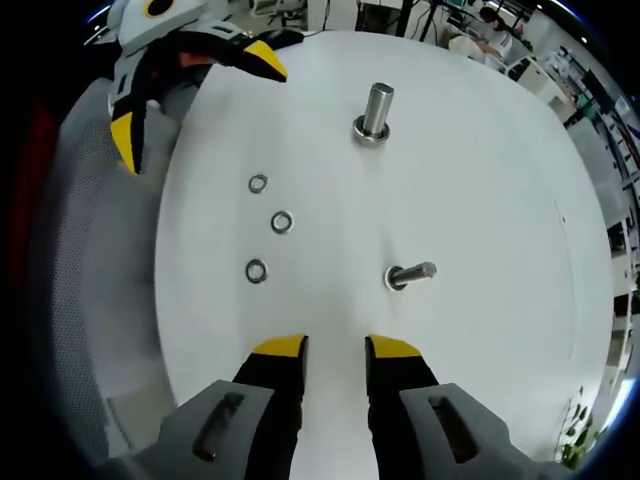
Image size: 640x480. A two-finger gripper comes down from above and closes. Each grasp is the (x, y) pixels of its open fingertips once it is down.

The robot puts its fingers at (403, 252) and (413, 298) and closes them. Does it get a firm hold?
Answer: Yes

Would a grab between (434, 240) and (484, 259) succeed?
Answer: No

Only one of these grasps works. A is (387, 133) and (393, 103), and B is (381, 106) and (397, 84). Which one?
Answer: A

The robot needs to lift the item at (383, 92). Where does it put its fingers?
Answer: [[354, 107], [397, 120]]

